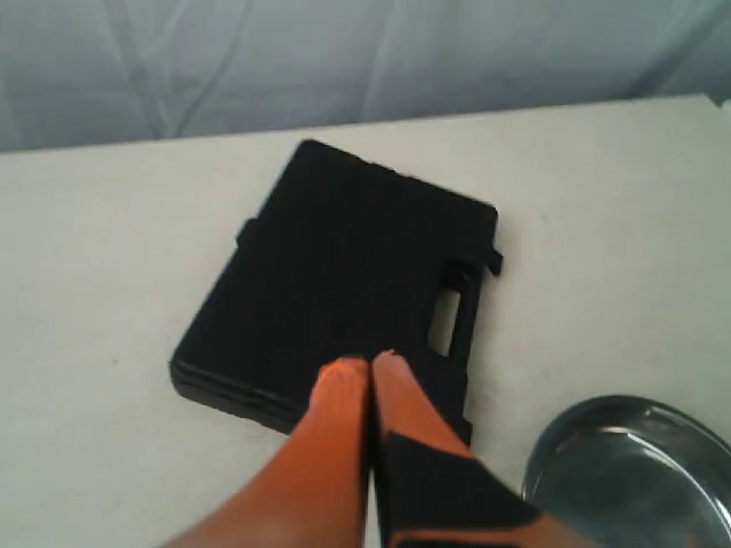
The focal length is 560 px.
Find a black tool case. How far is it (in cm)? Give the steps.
Location: (348, 254)
Edges: (230, 261), (468, 347)
Size in pixels = sqrt((468 - 230)^2 + (347 - 261)^2) = 253 px
Actual size: about 21.8 cm
Depth = focal length * actual size / size in pixels = 560 * 21.8 / 253 = 48.3 cm
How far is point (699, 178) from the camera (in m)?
0.793
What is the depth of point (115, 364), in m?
0.436
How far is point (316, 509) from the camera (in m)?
0.065
